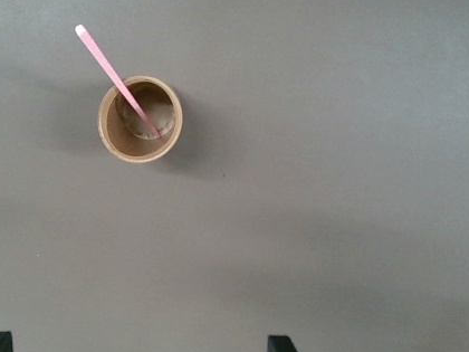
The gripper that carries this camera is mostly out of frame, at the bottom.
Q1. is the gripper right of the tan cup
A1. Yes

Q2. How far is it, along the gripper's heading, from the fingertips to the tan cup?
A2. Approx. 30.7cm

